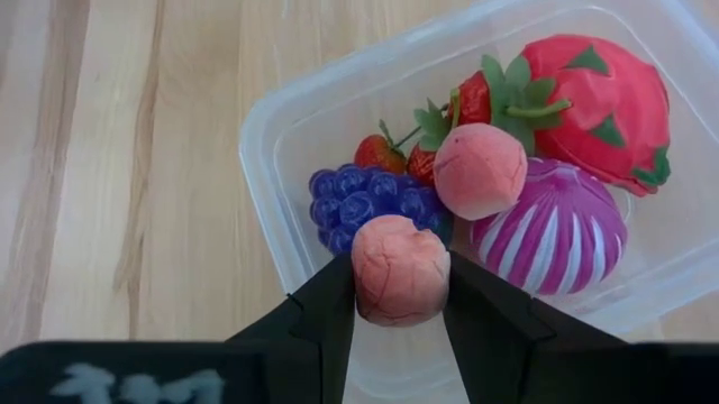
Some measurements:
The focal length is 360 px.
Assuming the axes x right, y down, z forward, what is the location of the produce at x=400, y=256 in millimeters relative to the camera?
(10, 13, 87)

